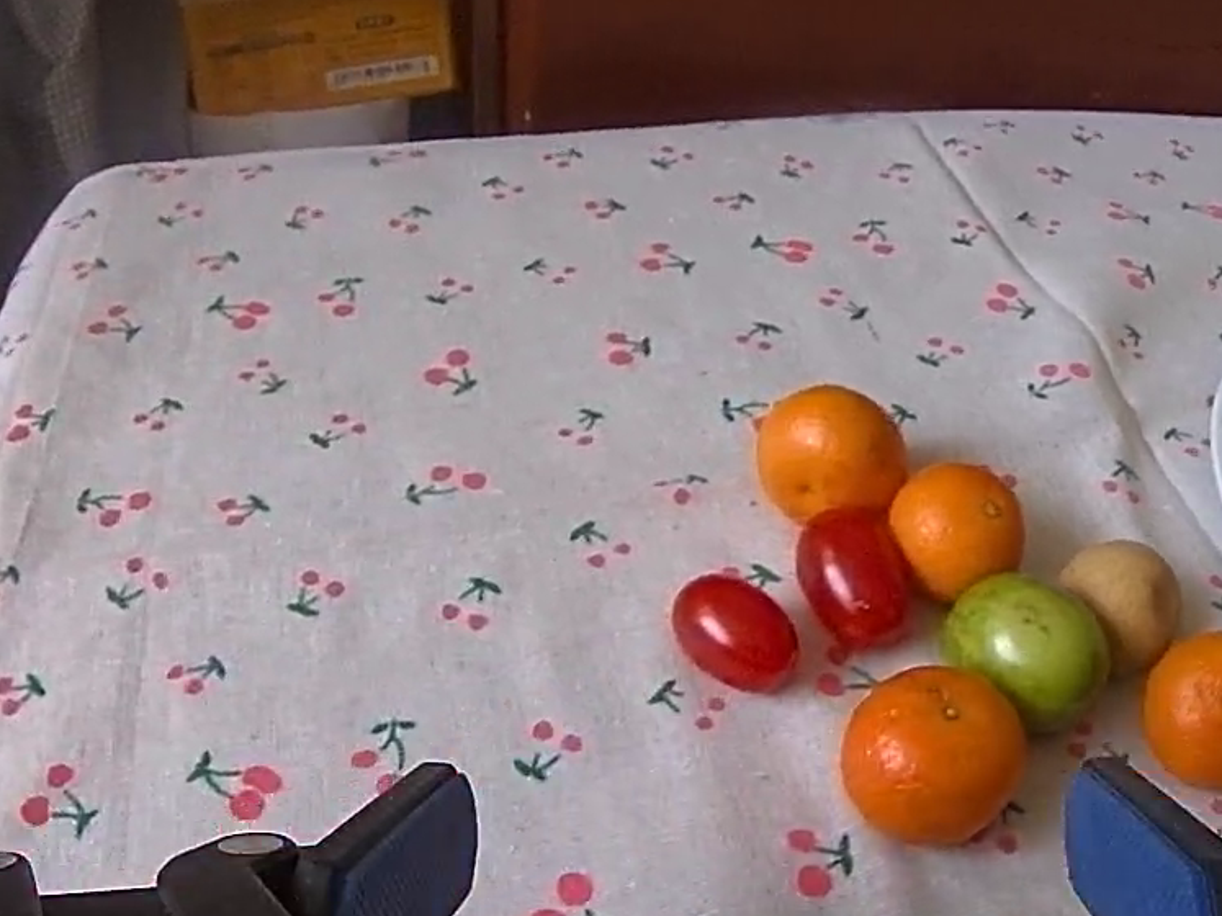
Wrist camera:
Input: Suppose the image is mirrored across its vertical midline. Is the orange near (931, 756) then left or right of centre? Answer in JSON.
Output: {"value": "left"}
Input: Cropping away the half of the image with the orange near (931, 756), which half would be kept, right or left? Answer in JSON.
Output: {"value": "left"}
